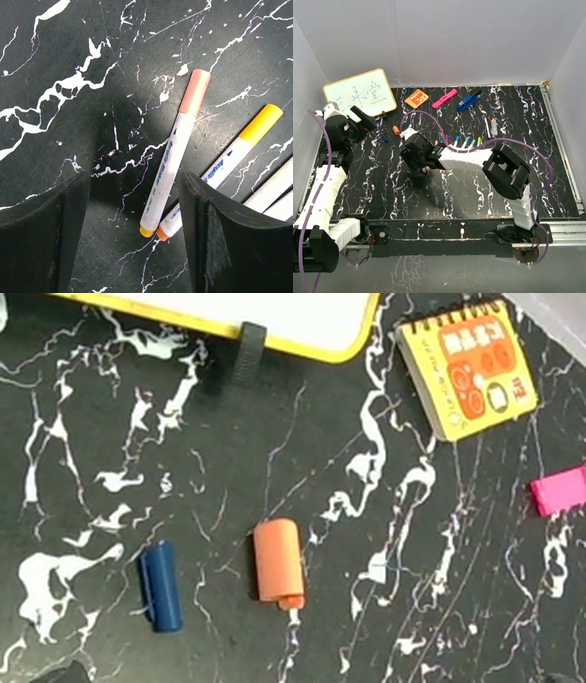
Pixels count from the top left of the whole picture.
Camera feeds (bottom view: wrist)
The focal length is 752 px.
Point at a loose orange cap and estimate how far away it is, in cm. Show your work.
Position in the image: (278, 561)
Edge pixels: (255, 567), (302, 562)
Span in the image = sqrt((302 - 255)^2 + (567 - 562)^2) = 47 px
True span ≈ 2.4 cm
Depth = focal length * true span / span in the image = 752 * 2.4 / 47 = 38.4 cm
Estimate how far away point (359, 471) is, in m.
0.444
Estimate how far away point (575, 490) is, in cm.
54.1
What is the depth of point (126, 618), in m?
0.350
